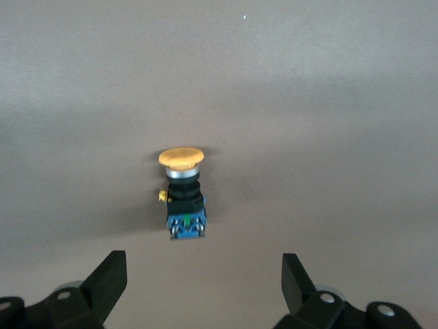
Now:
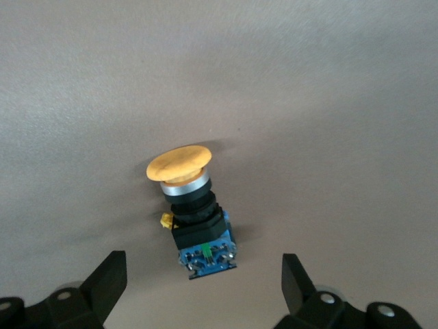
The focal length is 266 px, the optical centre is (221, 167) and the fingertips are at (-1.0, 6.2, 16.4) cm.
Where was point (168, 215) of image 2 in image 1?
[164, 191]
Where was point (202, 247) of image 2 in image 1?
[184, 217]
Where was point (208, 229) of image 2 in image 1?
[191, 205]
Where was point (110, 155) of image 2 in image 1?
[130, 143]
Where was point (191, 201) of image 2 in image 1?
[185, 183]
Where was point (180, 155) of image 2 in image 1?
[183, 152]
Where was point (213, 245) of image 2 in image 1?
[192, 217]
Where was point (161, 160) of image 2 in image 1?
[170, 152]
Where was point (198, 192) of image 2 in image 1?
[190, 179]
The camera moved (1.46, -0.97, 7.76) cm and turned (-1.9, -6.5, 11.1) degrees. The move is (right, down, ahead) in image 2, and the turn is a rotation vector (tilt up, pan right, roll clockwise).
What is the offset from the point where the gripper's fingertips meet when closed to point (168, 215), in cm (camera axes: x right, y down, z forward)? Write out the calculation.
Match in image 1: (164, 191)
Lens distortion: small
With the camera's turn undone = (164, 191) rotated by (1.9, 6.5, -11.1) degrees = (200, 189)
Disparity in x = 200 - 168 = 32 px
Pixels from centre = 200 - 221 = -21 px
Depth = (focal length * move right - pixels from centre * move ahead) / disparity = (266 * 1.46 - (-21) * 7.76) / 32 = (388.36 - (-162.96)) / 32 = 551.32 / 32 = 17.2 cm
Right of the camera = (x - centre x) * depth / focal length = (168 - 221) * 17.2 / 266 = -3.4 cm
Down from the camera = (y - centre y) * depth / focal length = (215 - 167) * 17.2 / 266 = 3.1 cm
Offset = (right, down, depth) - fingertips = (-3.4, 3.1, 17.2) - (-1.0, 6.2, 16.4) = (-2.4, -3.1, 0.8) cm
Between the fingers? no
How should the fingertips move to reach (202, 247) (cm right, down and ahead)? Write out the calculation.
Match in image 1: (184, 217)
Lens distortion: small
With the camera's turn undone = (184, 217) rotated by (1.9, 6.5, -11.1) degrees = (224, 211)
Disparity in y = 211 - 247 = -36 px
Pixels from centre = 211 - 167 = 44 px
Depth = (focal length * move down - pixels from centre * move ahead) / disparity = (266 * (-0.97) - 44 * 7.76) / (-36) = (-258.02 - 341.44) / (-36) = -599.46 / (-36) = 16.7 cm
Right of the camera = (x - centre x) * depth / focal length = (202 - 221) * 16.7 / 266 = -1.2 cm
Down from the camera = (y - centre y) * depth / focal length = (247 - 167) * 16.7 / 266 = 5.0 cm
Offset = (right, down, depth) - fingertips = (-1.2, 5.0, 16.7) - (-1.0, 6.2, 16.4) = (-0.2, -1.2, 0.3) cm
Between the fingers? maybe
